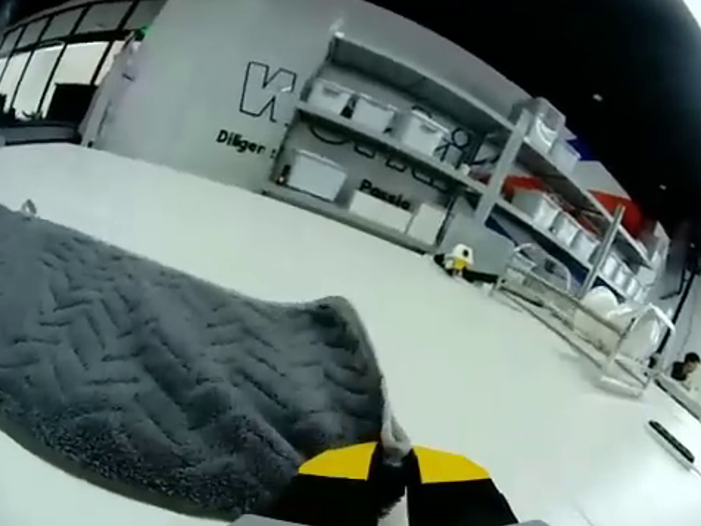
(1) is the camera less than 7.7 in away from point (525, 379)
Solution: no
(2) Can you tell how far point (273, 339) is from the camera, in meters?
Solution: Point (273, 339) sits about 0.166 m away.
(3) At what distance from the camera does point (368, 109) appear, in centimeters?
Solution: 196.0 cm or so.
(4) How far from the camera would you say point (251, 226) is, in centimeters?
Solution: Somewhere near 47.8 cm.
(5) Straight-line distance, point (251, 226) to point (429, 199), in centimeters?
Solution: Just about 241.5 cm.
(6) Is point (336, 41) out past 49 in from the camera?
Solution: yes
